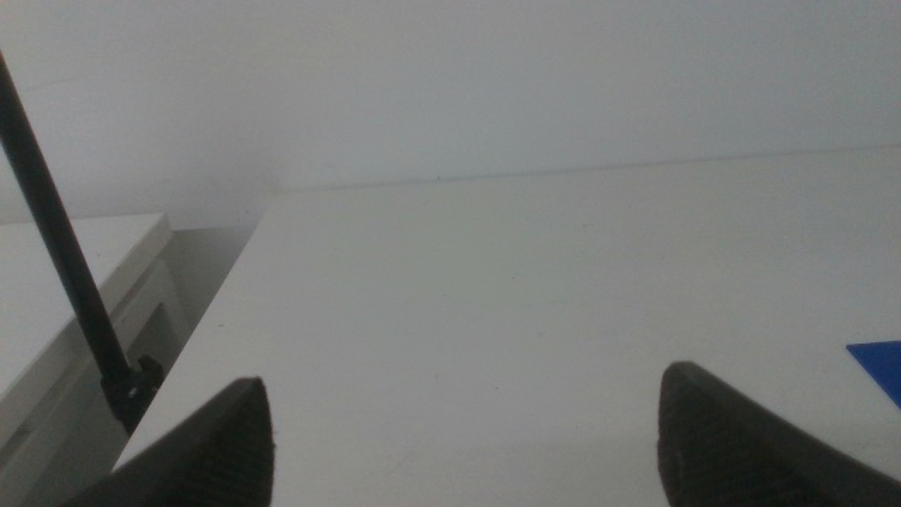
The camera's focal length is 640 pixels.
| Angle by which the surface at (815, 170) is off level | 0 degrees |
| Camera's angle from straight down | 61 degrees |
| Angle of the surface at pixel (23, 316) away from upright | 89 degrees |
